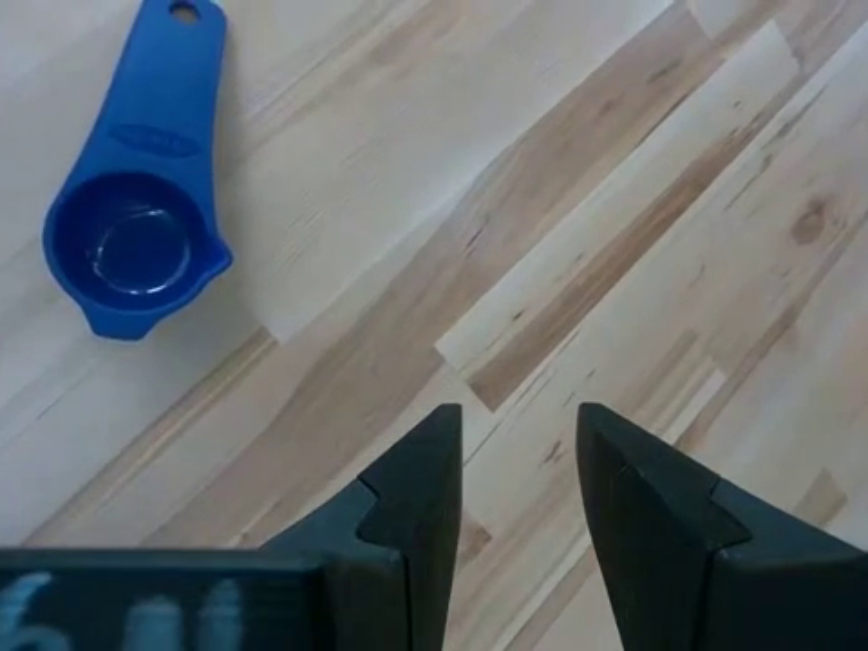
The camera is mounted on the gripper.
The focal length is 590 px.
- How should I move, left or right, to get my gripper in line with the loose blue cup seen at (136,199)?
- For the loose blue cup seen at (136,199), it's left.
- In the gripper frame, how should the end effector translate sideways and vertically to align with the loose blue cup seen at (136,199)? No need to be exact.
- Aligning the claw with the loose blue cup seen at (136,199) in the gripper's frame takes 13 centimeters left and 3 centimeters up.
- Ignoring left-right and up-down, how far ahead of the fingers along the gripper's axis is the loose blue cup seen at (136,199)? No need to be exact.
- Roughly 12 centimeters.
